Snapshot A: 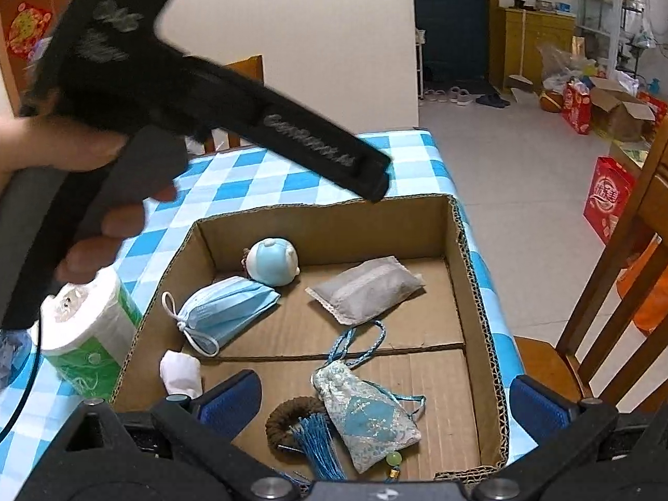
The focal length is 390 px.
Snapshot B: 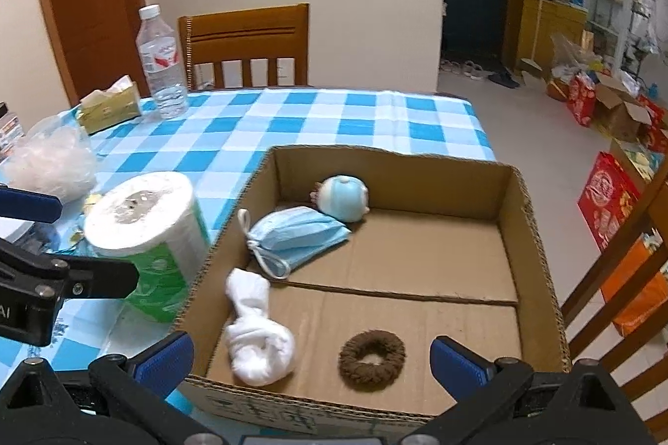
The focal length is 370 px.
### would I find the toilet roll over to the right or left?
left

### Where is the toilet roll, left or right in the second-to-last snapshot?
left

